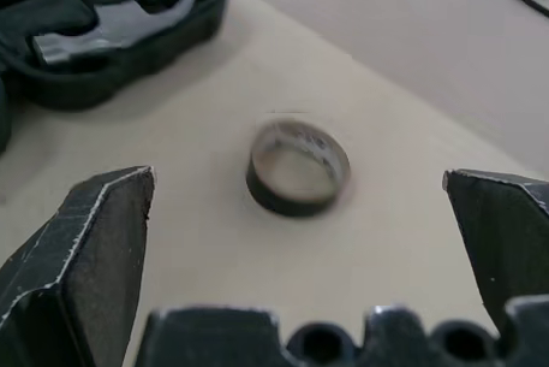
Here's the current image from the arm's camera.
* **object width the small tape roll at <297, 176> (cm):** 4.8
